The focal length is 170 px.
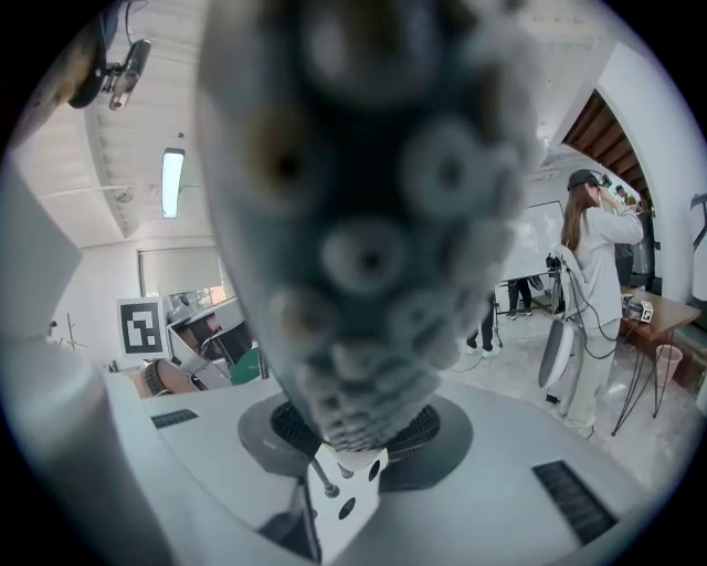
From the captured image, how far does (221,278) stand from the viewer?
2744 mm

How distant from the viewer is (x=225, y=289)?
280.6 cm

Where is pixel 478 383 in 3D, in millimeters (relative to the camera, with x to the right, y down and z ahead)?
(1192, 959, 1299)

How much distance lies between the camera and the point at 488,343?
1616mm

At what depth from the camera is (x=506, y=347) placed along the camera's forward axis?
163.9 centimetres

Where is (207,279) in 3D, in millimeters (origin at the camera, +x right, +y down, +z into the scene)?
(-2818, -121, 2516)

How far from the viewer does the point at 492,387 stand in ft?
3.818

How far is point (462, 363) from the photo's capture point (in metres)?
1.717

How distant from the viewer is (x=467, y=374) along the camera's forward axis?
1492mm

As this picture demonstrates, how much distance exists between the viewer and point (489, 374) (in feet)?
4.407

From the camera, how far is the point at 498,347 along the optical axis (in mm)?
1662

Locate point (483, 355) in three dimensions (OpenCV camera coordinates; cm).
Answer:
(151.4, 84.2, 165.8)
